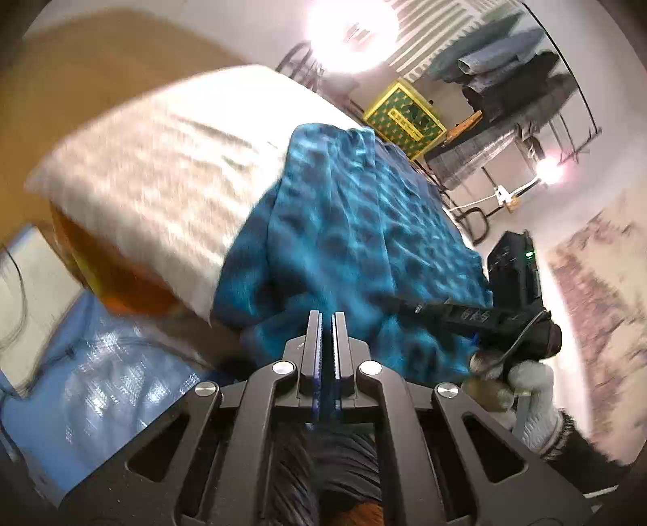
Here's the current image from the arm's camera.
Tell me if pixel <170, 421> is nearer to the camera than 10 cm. Yes.
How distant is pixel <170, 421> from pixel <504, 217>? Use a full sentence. The segment joining pixel <504, 217> and pixel <170, 421> has a length of 231.9 cm.
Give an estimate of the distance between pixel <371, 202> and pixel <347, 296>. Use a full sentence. Measured point to point, pixel <371, 202> and pixel <347, 296> are 19.5 cm apart.
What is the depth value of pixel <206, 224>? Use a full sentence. From where the picture was taken, pixel <206, 224> is about 22.2 cm away.
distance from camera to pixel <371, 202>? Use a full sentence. Pixel <371, 202> appears at a camera distance of 38.0 cm.
